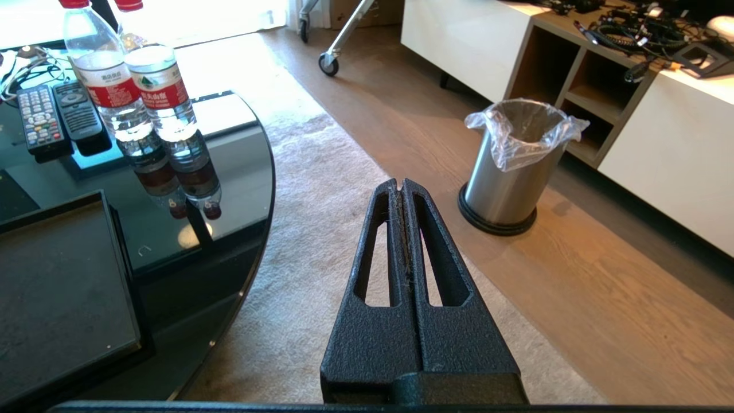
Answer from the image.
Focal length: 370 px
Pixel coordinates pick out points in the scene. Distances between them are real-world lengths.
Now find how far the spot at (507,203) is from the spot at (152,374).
34.5 inches

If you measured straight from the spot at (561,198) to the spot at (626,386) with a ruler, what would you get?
22.3 inches

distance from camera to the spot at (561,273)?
38.4 inches

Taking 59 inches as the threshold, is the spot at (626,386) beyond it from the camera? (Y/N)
N

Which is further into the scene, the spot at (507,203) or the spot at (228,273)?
The spot at (507,203)

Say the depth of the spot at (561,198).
45.9 inches

